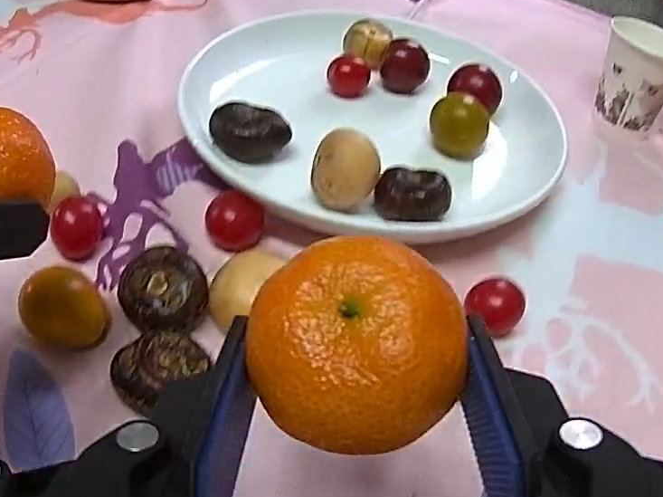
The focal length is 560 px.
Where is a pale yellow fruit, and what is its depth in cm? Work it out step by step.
Pixel: (239, 287)
Edge pixels: (212, 319), (265, 249)
Span in pixels = √((265 − 212)² + (319 − 249)²) = 88 px
Physical span ≈ 4.0 cm
Distance = focal length × physical span / span in pixels = 560 × 4.0 / 88 = 25.5 cm
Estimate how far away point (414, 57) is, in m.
0.398
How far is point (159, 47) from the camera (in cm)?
42.8
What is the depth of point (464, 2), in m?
0.543
